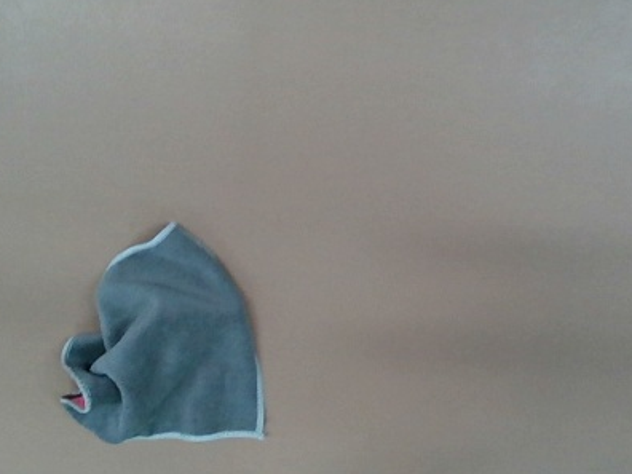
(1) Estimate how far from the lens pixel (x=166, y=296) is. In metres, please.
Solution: 0.561
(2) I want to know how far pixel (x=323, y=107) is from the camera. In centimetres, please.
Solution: 53.7
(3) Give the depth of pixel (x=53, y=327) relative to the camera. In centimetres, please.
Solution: 58.2
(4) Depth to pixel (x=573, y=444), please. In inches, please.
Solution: 24.5
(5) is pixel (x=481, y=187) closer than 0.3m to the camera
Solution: No.
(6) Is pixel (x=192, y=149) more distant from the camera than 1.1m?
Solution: No.
